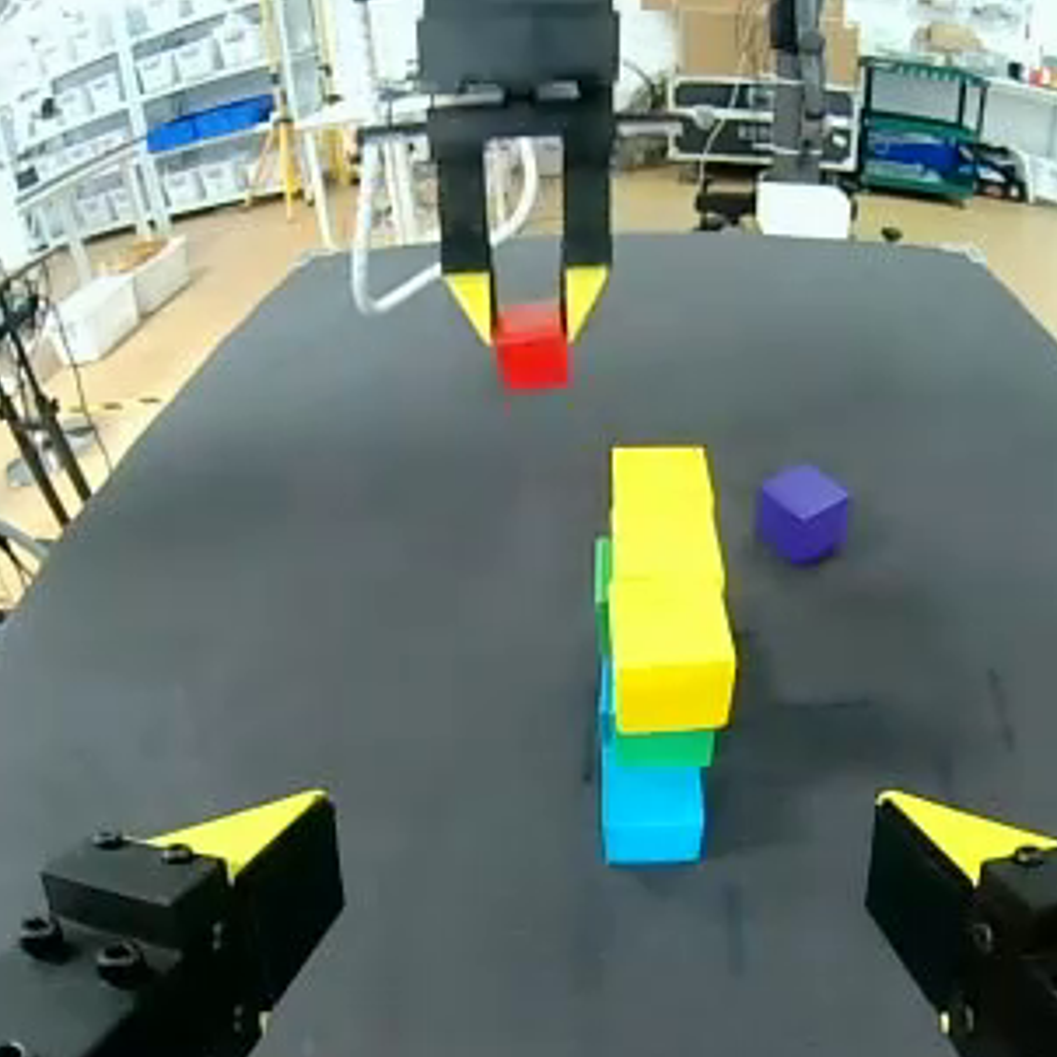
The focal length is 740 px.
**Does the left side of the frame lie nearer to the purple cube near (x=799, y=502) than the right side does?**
no

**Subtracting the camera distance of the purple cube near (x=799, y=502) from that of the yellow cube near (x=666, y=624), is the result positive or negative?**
negative

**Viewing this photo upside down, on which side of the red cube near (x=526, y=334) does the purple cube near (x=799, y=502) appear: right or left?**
left

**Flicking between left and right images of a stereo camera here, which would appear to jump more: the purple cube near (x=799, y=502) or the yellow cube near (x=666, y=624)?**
the yellow cube

